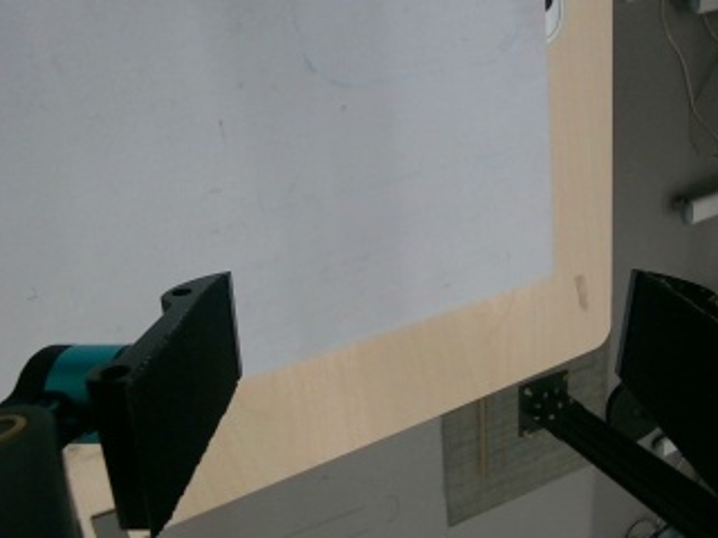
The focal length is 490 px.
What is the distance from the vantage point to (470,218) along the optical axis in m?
0.41

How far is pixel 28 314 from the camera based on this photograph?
31.0cm

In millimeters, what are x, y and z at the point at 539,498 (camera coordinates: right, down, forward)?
(590, 751, 1565)

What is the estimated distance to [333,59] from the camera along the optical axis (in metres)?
0.34

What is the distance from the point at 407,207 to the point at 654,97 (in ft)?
4.24

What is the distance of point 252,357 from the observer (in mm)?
370

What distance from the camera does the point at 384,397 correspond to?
44.6cm

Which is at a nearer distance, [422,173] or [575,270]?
[422,173]

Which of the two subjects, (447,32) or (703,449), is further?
(447,32)

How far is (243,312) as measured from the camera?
0.36m

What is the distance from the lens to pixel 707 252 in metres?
1.57

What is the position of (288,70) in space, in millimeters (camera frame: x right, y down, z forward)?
(-47, -133, 327)

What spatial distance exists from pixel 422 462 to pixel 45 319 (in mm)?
1207

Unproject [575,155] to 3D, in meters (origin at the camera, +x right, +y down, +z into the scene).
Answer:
(0.205, -0.107, 0.452)

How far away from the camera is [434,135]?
1.232ft

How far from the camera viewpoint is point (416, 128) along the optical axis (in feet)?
1.21

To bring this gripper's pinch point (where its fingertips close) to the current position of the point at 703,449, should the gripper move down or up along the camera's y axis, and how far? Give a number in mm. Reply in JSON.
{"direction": "down", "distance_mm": 24}

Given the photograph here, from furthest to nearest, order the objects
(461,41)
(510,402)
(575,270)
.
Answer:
(510,402) → (575,270) → (461,41)

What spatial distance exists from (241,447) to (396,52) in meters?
0.33

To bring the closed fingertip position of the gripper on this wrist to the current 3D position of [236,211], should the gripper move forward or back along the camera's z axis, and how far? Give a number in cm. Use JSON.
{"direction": "forward", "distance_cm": 22.7}

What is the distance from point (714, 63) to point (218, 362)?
1770 mm

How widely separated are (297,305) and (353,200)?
90mm

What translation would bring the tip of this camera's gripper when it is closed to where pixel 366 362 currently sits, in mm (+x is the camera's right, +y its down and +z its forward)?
(-6, 75, 317)

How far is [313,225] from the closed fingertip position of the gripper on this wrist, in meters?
0.26

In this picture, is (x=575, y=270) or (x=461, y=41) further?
(x=575, y=270)

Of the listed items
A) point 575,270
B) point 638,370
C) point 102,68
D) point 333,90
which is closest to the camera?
point 638,370

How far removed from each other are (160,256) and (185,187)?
49 mm
